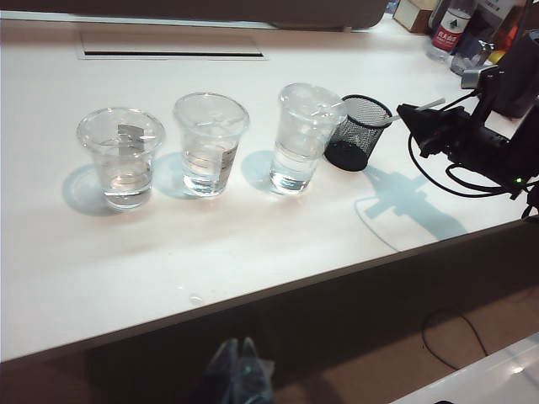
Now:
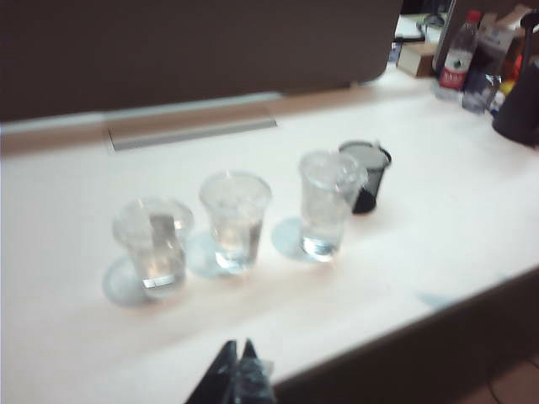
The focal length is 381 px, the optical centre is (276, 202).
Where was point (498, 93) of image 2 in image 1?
[487, 61]
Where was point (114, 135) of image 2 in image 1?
[85, 39]
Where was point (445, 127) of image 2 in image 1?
[429, 86]
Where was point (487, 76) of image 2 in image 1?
[480, 42]
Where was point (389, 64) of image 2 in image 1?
[386, 14]
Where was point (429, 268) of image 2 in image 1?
[390, 217]
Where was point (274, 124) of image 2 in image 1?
[260, 55]
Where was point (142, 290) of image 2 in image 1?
[104, 200]
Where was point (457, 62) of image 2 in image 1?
[454, 23]
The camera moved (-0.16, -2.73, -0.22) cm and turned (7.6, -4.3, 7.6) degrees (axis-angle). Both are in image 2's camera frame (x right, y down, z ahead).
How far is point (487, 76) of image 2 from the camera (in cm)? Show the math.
Match in image 1: (480, 42)
Lens distortion: small
Without the rotation = (480, 42) rotated by (-7.6, 4.3, -7.6) degrees = (487, 67)
Disparity in y = 67 - 76 = -9 px, too small to triangulate
Depth by eye ≈ 105.4 cm
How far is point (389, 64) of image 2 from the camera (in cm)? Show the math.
Match in image 1: (386, 14)
Lens distortion: small
Without the rotation = (386, 14) rotated by (-7.6, 4.3, -7.6) degrees = (388, 56)
Disparity in y = 56 - 64 = -8 px, too small to triangulate
Depth by eye ≈ 137.3 cm
